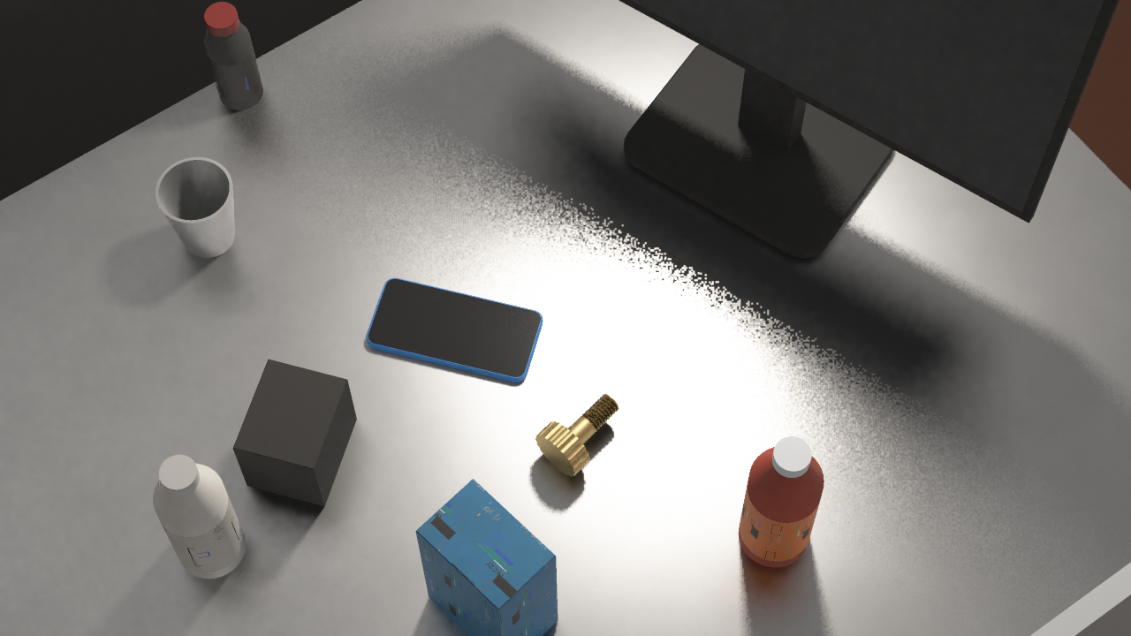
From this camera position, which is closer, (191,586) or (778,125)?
(191,586)

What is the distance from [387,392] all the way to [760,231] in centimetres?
37.5

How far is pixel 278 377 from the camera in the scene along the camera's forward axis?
1.686 m

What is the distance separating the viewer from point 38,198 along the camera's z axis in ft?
6.123

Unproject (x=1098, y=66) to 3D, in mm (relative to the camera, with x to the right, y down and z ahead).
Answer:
(769, -363, 2858)

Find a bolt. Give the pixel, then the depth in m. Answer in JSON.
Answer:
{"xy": [573, 437], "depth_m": 1.698}

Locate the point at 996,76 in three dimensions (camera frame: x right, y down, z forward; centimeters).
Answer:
(34.4, -19.3, 158.1)

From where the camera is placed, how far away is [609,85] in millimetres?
1922

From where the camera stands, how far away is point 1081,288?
181.4 cm

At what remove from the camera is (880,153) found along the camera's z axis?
1.872 m

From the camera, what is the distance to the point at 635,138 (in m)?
1.881

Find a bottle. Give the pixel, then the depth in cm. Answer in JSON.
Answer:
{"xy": [231, 57], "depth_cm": 183.5}

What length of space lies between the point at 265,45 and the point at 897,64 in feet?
2.783

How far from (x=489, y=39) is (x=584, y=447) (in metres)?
0.467

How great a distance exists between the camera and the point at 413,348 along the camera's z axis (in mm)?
1781

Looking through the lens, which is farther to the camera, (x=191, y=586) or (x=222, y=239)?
(x=222, y=239)

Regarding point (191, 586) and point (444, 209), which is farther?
point (444, 209)

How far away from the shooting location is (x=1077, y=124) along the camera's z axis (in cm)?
281.2

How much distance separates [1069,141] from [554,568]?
0.696 meters
